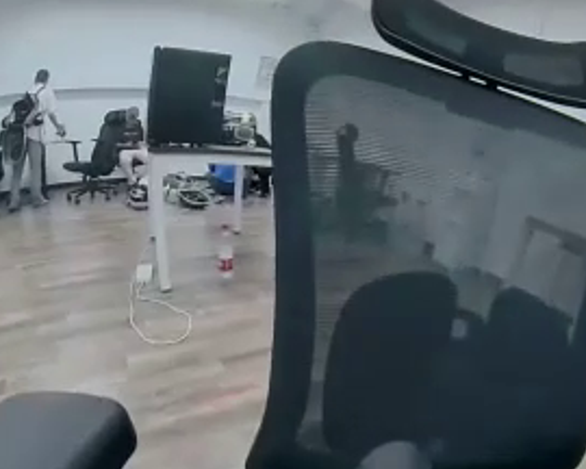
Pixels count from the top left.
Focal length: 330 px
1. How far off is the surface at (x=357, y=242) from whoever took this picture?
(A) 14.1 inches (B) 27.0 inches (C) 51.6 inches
A
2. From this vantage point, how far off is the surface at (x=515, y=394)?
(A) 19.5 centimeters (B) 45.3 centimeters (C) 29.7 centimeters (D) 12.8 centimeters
C
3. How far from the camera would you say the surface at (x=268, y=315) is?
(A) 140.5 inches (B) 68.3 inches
B
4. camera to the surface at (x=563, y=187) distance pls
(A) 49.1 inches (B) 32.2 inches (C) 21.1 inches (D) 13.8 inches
D
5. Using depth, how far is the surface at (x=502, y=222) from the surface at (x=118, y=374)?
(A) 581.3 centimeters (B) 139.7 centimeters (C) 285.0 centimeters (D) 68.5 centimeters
B
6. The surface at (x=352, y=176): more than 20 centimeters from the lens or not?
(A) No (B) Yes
B
